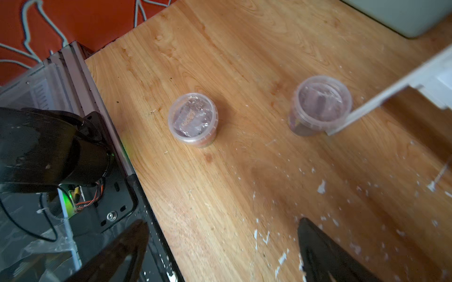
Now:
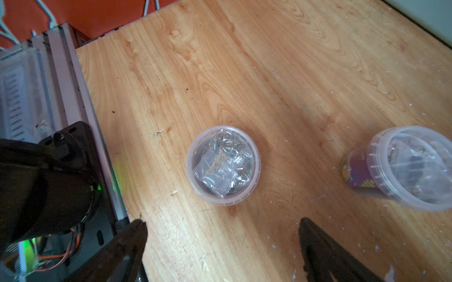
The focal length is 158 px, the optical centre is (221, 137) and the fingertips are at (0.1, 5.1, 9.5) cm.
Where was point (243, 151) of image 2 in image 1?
[205, 108]
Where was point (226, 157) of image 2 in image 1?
[195, 114]
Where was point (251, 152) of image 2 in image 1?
[210, 108]
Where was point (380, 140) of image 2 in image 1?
[297, 88]
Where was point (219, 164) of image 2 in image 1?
[190, 118]
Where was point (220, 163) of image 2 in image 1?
[190, 118]
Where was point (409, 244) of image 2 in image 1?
[336, 164]
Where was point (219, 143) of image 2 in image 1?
[190, 105]
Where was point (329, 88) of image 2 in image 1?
[278, 63]
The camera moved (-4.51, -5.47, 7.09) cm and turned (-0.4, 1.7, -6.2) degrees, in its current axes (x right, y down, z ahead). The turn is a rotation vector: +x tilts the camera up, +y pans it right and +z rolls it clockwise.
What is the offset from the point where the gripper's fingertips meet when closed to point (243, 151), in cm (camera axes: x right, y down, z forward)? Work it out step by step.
Same point in image 1: (205, 108)
Lens distortion: small, but non-square pixels can throw off triangulation
Estimated depth ≈ 14.7 cm
Right of the camera = (x - centre x) × depth / focal length = (243 - 221) × 14.7 / 158 = 2.0 cm
Down from the camera = (y - centre y) × depth / focal length = (151 - 137) × 14.7 / 158 = 1.3 cm
From the fingertips = (right, down, depth) - fingertips = (2.0, 1.3, 14.7) - (0.1, 5.1, 9.5) = (1.9, -3.8, 5.2) cm
If I closed now, would that point be between the fingertips? no
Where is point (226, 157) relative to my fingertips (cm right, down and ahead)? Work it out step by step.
Same point in image 1: (195, 114)
Lens distortion: small
Without the rotation = (195, 114) rotated by (0.4, -1.7, 6.2) degrees = (193, 110)
Shift in y = 110 - 157 = -47 px
Pixels from centre = 110 - 137 = -27 px
Depth = (focal length × move down - pixels from centre × move ahead) / shift = (158 × (-5.47) - (-27) × 7.09) / (-47) = (-864.26 - (-191.43)) / (-47) = -672.83 / (-47) = 14.3 cm
Right of the camera = (x - centre x) × depth / focal length = (226 - 221) × 14.3 / 158 = 0.5 cm
Down from the camera = (y - centre y) × depth / focal length = (157 - 137) × 14.3 / 158 = 1.8 cm
From the fingertips = (right, down, depth) - fingertips = (0.5, 1.8, 14.3) - (0.1, 5.1, 9.5) = (0.4, -3.3, 4.8) cm
If I closed now, would that point be between the fingertips? no
